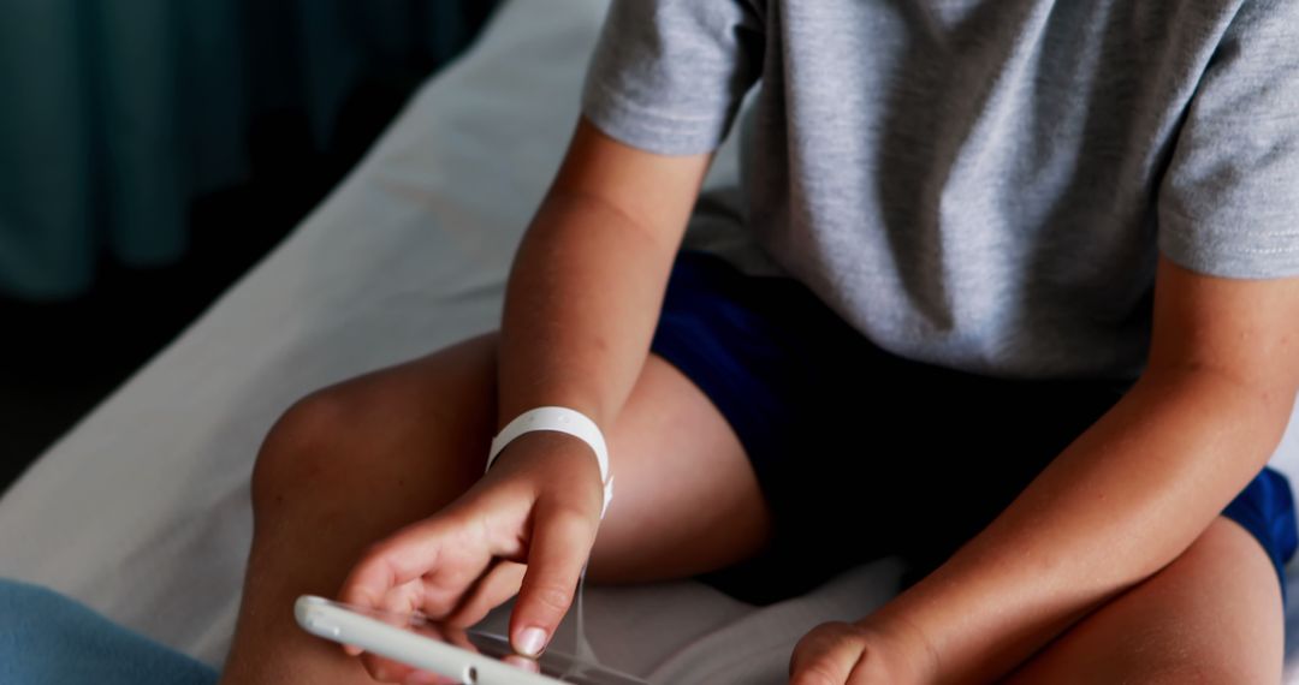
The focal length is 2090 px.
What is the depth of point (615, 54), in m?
1.114
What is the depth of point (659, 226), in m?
1.124
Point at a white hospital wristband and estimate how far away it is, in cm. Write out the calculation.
Pixel: (561, 426)
Edge pixels: (509, 422), (608, 457)
Size in the image = √((608 − 509)² + (457 − 422)²) = 105 px
Actual size ≈ 5.0 cm
Depth = focal length × actual size ÷ size in the image = 2090 × 5.0 ÷ 105 = 99.5 cm
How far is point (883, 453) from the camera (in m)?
1.125
